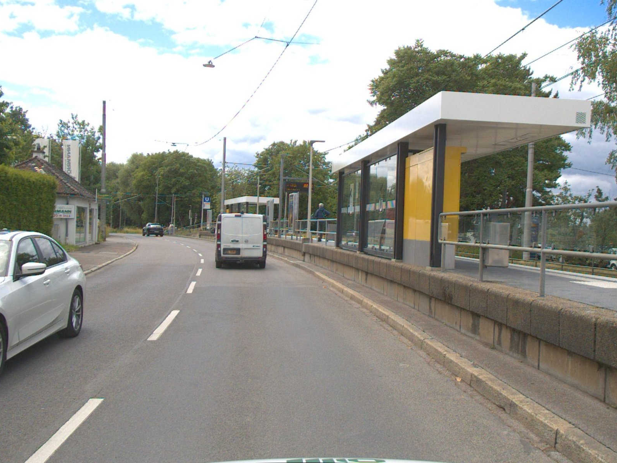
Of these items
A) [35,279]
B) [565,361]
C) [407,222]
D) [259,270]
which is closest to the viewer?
[565,361]

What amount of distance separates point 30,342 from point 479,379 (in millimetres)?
4807

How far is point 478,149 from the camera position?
1336cm

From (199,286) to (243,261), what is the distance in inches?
227

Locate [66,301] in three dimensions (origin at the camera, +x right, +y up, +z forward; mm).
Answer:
(-3178, -869, 8147)

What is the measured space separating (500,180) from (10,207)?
101 ft

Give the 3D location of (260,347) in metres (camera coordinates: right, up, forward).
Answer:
(-0.62, -1.44, 8.16)

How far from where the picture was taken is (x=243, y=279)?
18782 mm

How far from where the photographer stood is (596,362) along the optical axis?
5325 mm

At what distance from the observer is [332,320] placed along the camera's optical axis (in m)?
10.7

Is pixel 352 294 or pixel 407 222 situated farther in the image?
pixel 352 294

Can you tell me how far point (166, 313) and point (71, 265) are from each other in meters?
2.66

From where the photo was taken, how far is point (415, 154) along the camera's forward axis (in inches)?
503

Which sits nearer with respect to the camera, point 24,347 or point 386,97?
point 24,347

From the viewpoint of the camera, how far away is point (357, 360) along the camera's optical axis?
7500 mm

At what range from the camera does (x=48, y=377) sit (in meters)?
6.46

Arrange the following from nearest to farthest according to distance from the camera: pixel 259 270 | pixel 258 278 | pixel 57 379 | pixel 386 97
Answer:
pixel 57 379, pixel 258 278, pixel 259 270, pixel 386 97

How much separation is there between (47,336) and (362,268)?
911 cm

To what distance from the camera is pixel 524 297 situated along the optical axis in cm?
654

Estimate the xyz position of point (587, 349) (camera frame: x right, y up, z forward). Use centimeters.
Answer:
(234, -94, 524)

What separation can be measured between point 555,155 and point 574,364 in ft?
140

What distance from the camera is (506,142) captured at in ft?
39.6

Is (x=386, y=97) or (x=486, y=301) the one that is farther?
(x=386, y=97)
